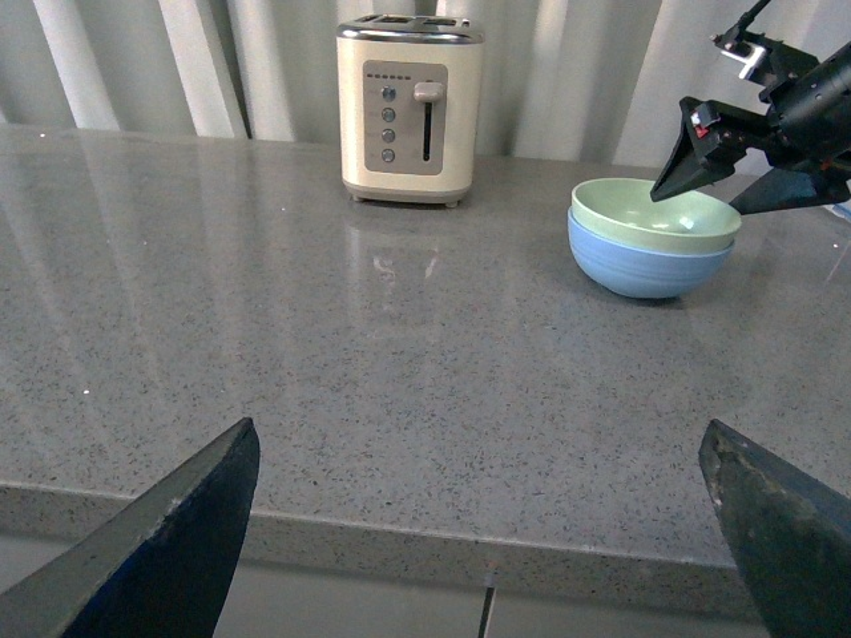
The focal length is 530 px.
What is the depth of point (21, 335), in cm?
37.5
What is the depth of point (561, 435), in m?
0.31
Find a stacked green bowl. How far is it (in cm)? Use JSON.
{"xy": [656, 212], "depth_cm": 49.9}
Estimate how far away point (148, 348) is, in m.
0.37
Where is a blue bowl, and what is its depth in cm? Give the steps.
Pixel: (646, 265)
Endpoints: (571, 247), (710, 277)
Span in the image = √((710 - 571)² + (277 - 247)²) = 142 px
Physical span ≈ 11.0 cm
Depth = focal length · physical span / span in the image = 530 · 11.0 / 142 = 41.1 cm
